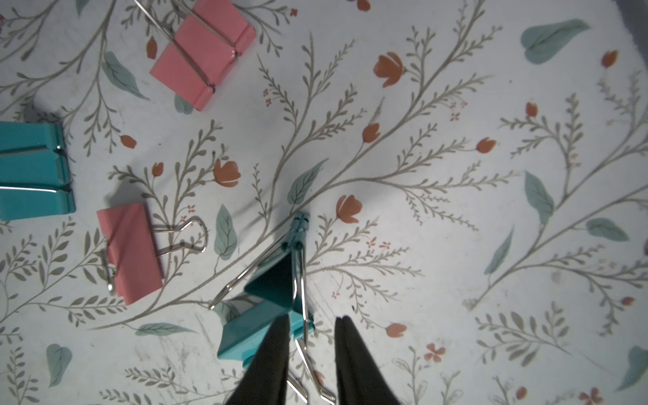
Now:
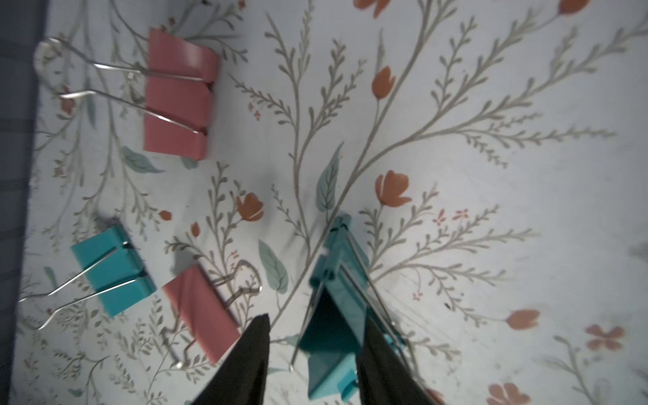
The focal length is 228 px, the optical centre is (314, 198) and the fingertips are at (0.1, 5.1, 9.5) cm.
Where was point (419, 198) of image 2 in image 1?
[363, 223]
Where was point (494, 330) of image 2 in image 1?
[376, 334]
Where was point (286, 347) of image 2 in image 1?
[205, 310]
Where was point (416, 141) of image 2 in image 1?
[376, 183]
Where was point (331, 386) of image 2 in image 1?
[238, 353]
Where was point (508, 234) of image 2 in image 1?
[407, 269]
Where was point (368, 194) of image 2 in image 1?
[330, 205]
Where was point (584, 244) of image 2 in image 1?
[444, 289]
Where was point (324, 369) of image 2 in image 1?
[236, 337]
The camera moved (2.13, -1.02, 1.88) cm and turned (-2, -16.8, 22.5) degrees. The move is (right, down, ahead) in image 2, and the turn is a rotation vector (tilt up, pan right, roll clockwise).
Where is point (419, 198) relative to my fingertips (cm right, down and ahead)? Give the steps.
Same point in image 1: (363, 223)
Lens distortion: small
Without the rotation = (363, 223) rotated by (2, 16.8, -22.5) degrees = (443, 180)
Parallax in x = 443 - 419 = 24 px
Pixels from centre = 443 - 314 = 129 px
Depth = (focal length * move right - pixels from centre * move ahead) / parallax = (228 * 2.13 - 129 * 1.88) / 24 = (485.64 - 242.52) / 24 = 243.12 / 24 = 10.1 cm
Right of the camera = (x - centre x) * depth / focal length = (419 - 314) * 10.1 / 228 = 4.7 cm
Down from the camera = (y - centre y) * depth / focal length = (198 - 198) * 10.1 / 228 = 0.0 cm
Offset = (right, down, depth) - fingertips = (4.7, 0.0, 10.1) - (0.1, 5.1, 9.5) = (4.6, -5.1, 0.6) cm
Between the fingers? no
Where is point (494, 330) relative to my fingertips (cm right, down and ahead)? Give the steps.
Same point in image 1: (376, 334)
Lens distortion: small, but non-square pixels can throw off triangulation
Estimated depth ≈ 10.1 cm
Right of the camera ≈ 8.0 cm
Down from the camera ≈ 5.5 cm
Offset = (right, down, depth) - fingertips = (8.0, 5.5, 10.1) - (0.1, 5.1, 9.5) = (7.9, 0.4, 0.6) cm
Between the fingers? no
